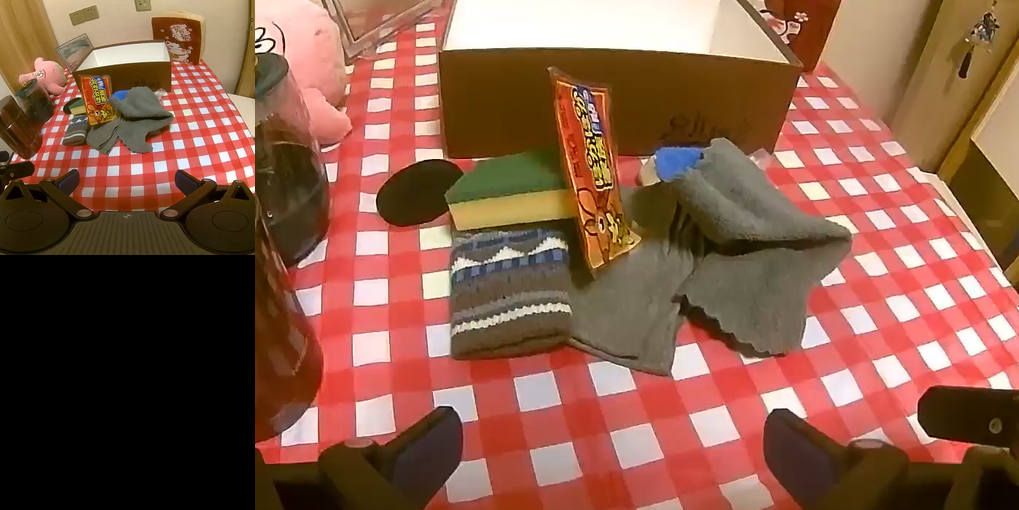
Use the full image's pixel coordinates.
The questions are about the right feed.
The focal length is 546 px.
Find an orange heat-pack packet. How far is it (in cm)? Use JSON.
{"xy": [594, 168], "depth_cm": 39.7}
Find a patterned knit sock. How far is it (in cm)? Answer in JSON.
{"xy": [510, 294], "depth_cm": 36.9}
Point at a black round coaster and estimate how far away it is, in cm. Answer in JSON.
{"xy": [409, 190], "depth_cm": 46.4}
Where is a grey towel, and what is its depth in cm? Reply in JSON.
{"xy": [746, 242], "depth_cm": 40.7}
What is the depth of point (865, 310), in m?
0.440
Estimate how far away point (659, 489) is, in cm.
32.2
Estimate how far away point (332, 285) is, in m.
0.391
